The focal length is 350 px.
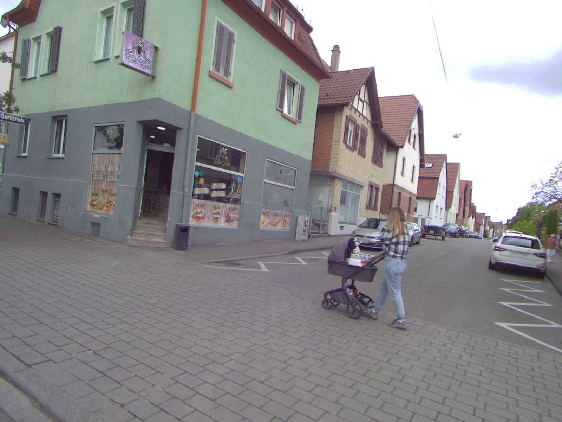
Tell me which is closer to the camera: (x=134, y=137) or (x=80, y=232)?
(x=134, y=137)

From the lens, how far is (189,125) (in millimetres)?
10555

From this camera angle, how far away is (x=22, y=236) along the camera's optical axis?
9962mm

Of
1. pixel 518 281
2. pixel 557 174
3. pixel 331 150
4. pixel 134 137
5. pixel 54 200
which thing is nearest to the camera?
pixel 134 137

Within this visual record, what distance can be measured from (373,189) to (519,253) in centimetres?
1306

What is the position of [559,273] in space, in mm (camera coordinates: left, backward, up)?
(-11343, -13494, -2431)

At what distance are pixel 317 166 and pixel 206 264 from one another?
12379 millimetres

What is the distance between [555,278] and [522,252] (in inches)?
57.4

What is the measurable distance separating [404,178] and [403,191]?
120 centimetres

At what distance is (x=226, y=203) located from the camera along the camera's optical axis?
12.2m

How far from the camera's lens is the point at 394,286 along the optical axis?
16.4ft

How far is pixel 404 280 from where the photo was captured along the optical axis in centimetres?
502

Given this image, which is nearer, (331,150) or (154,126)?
(154,126)

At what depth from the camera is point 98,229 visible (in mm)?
10944

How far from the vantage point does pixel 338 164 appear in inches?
763

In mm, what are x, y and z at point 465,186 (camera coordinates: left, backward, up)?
(-37510, -68549, 4796)

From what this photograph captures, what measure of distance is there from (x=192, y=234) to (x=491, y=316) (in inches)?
324

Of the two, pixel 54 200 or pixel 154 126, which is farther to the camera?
pixel 54 200

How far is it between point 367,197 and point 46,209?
18009mm

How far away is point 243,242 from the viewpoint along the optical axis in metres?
12.9

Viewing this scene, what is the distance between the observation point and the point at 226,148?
512 inches

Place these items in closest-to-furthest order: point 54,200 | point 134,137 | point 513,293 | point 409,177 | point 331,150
point 513,293
point 134,137
point 54,200
point 331,150
point 409,177

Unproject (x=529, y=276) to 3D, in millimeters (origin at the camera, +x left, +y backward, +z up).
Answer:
(-9124, -12221, -2327)
